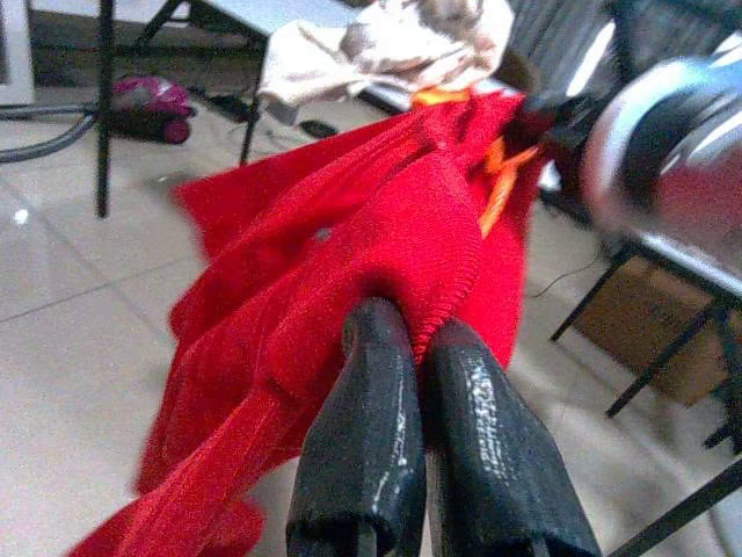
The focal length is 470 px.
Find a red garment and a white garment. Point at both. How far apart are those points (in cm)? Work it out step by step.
Red garment: pixel (395, 188), depth ≈ 13.4 cm
White garment: pixel (413, 45), depth ≈ 74.8 cm
Gap across the image ≈ 35.2 cm
Depth gap = 74.8 - 13.4 = 61.4 cm
Distance = √(gap across the image² + depth gap²) = √(35.2² + 61.4²) = 70.8 cm
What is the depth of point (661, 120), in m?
0.173
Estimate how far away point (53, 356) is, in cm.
86.7
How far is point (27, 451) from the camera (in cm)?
74.5
